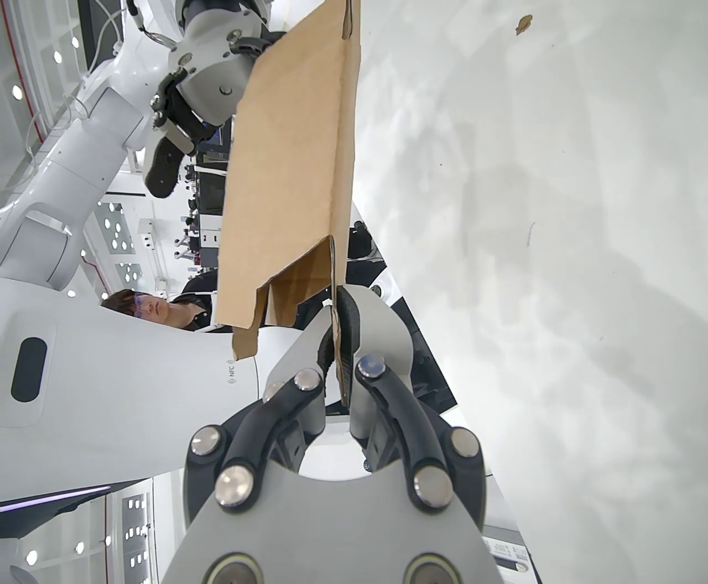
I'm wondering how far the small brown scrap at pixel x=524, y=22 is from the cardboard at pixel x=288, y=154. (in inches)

9.0 inches.

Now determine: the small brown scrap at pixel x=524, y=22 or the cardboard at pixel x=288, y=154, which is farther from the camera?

The small brown scrap.

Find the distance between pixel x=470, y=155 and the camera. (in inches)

9.1 inches.

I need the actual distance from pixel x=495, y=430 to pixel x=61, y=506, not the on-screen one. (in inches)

17.7 inches.

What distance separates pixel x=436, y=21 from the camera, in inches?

9.7 inches.

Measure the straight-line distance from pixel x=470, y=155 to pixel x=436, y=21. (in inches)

6.2 inches.

